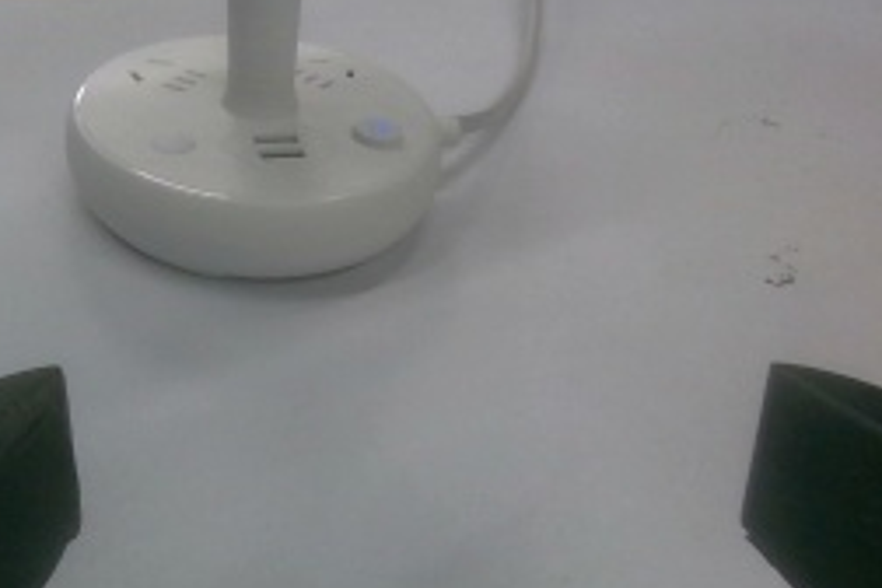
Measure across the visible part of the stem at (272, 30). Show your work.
Physical span ≈ 1.9 cm
Edges: (230, 30), (297, 31)
Span in the image = √((297 - 230)² + (31 - 30)²) = 67 px
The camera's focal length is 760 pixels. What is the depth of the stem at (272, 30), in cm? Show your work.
Depth = focal length × physical span / span in the image = 760 × 1.9 / 67 = 21.6 cm
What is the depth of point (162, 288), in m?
0.21
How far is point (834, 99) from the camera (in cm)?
36.9
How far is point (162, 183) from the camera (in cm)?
20.0
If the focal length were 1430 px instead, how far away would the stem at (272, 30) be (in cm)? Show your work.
Depth = focal length × physical span / span in the image = 1430 × 1.9 / 67 = 40.6 cm
